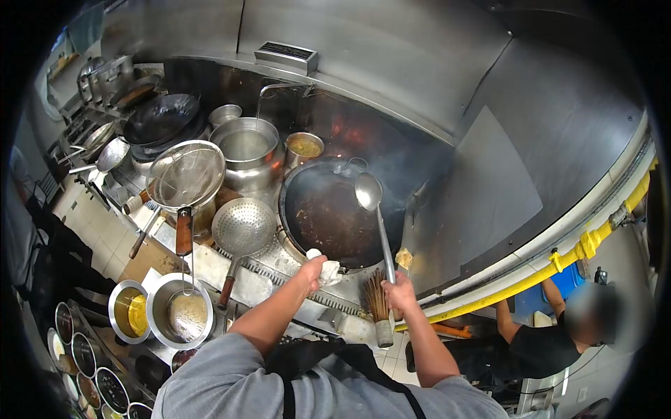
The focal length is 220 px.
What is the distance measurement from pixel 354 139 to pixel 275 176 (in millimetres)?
384

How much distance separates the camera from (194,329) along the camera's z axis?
88.2 cm

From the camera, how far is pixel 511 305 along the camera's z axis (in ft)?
2.771

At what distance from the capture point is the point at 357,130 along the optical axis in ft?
2.896

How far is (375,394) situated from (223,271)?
562mm

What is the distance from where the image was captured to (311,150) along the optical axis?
0.969m

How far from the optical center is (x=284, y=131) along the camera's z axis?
0.993 metres

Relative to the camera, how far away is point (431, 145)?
0.810 metres

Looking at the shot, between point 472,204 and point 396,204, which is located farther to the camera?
point 396,204

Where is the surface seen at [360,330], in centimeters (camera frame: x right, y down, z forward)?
(8.0, 36.8, 63.2)

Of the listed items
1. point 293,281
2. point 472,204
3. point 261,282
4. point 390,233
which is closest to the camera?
point 293,281

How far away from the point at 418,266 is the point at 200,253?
77.8cm

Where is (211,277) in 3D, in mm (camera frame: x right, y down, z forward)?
(-391, 186, 574)

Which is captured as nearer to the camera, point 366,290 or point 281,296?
point 281,296

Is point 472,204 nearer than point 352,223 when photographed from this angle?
Yes

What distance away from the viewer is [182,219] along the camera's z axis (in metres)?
0.432

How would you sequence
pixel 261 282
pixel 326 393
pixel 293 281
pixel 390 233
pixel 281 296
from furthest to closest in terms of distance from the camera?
pixel 390 233 → pixel 261 282 → pixel 293 281 → pixel 281 296 → pixel 326 393

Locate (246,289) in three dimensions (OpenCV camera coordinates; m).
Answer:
(-0.276, 0.221, 0.594)

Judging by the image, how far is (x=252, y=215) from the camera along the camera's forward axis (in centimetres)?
77.7

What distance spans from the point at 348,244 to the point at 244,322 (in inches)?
18.20

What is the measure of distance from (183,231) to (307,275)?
1.044ft

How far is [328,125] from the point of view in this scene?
3.003ft

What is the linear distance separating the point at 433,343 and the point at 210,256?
67.7 centimetres
